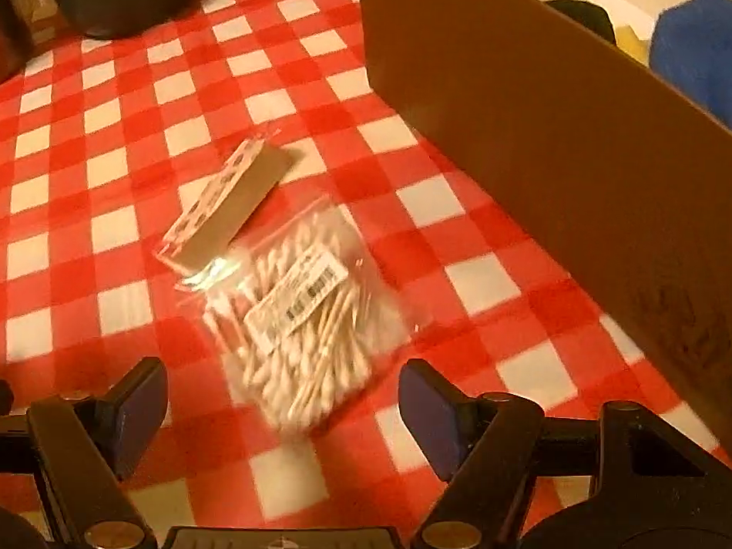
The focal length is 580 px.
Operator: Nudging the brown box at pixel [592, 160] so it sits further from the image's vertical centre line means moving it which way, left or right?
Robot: Right
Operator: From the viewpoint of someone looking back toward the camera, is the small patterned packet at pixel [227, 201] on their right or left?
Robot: Right
